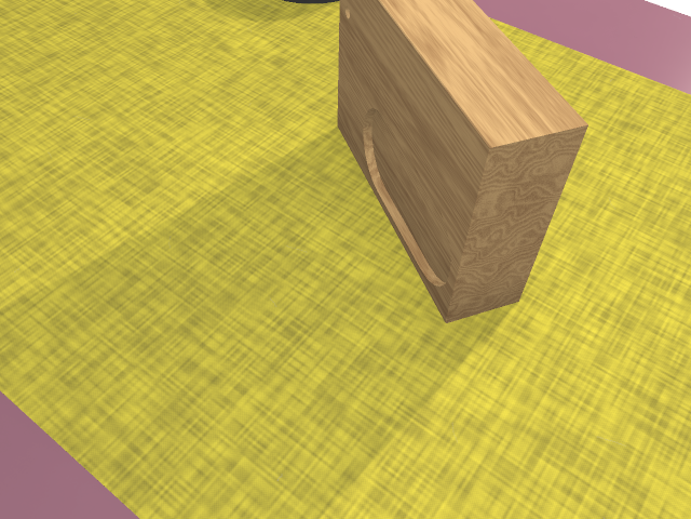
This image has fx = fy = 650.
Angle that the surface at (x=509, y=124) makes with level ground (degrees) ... 0
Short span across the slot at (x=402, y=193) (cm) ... 5.4
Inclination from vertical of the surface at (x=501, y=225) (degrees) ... 0
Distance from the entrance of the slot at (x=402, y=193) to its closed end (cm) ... 0.5
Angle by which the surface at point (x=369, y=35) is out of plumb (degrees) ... 0
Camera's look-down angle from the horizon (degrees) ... 50
